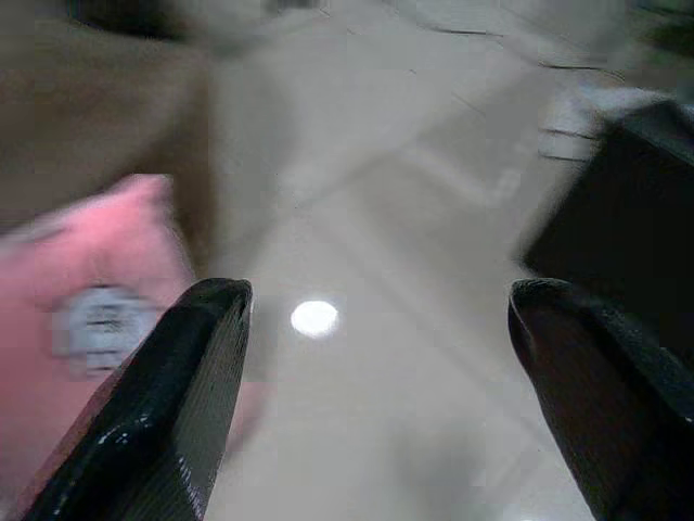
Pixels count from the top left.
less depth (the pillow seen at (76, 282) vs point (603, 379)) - Point (603, 379).
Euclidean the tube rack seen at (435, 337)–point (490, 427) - No tube rack in view.
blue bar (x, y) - Not found.
